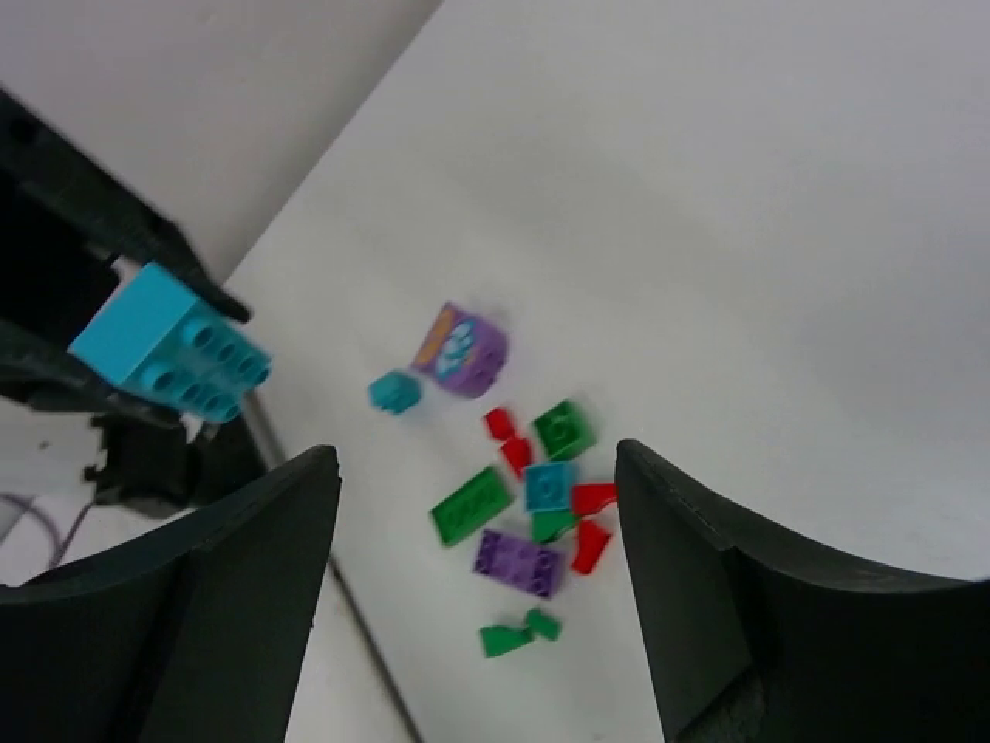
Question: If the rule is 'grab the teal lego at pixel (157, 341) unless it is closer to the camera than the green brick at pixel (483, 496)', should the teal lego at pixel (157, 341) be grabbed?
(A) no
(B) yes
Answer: (A) no

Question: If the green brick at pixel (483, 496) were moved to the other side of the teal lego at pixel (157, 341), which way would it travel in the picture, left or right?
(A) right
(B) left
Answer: (B) left

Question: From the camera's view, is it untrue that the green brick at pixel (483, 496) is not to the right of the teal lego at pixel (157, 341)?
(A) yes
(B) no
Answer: (A) yes

